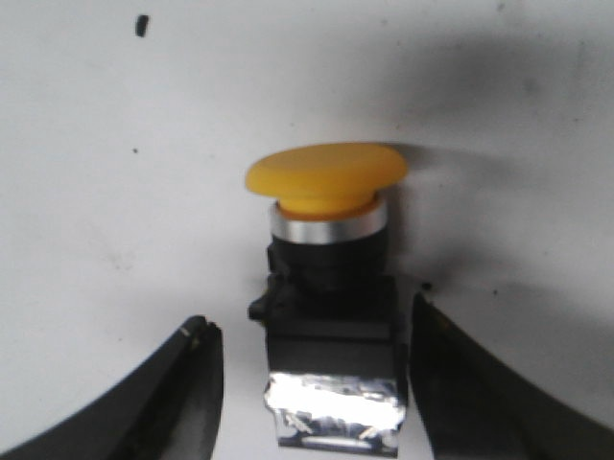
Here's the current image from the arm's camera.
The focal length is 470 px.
the spot at pixel (527, 180) camera distance	4.9 inches
more remote of the spot at pixel (76, 166) and the spot at pixel (481, 413)	the spot at pixel (76, 166)
the spot at pixel (481, 413) ↔ the spot at pixel (30, 318) distance	6.2 inches
the spot at pixel (76, 166) → the spot at pixel (558, 396) length	6.4 inches
the spot at pixel (554, 424) depth	2.7 inches
camera depth of the spot at pixel (160, 185)	5.8 inches
